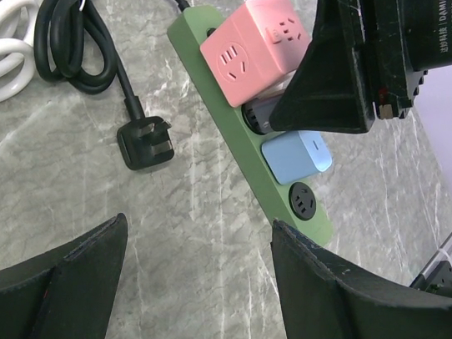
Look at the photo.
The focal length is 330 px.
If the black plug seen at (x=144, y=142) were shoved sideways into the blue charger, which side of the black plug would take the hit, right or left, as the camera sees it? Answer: Right.
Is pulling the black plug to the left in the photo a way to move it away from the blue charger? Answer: Yes.
